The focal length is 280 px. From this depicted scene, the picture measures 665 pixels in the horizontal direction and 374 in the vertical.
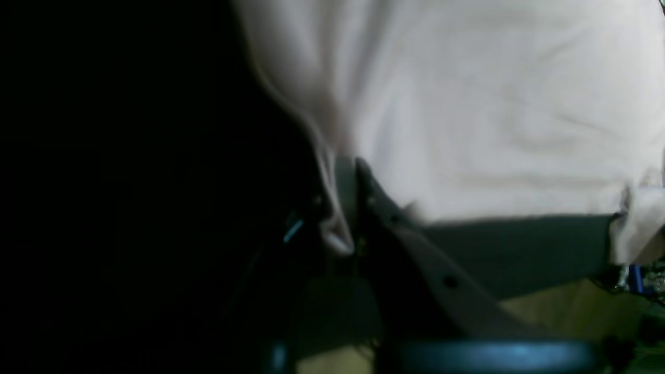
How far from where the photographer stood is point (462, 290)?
0.061 meters

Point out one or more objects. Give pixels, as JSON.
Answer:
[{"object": "shirt", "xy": [493, 104]}]

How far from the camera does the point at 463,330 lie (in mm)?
52

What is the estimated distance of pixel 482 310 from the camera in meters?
0.056
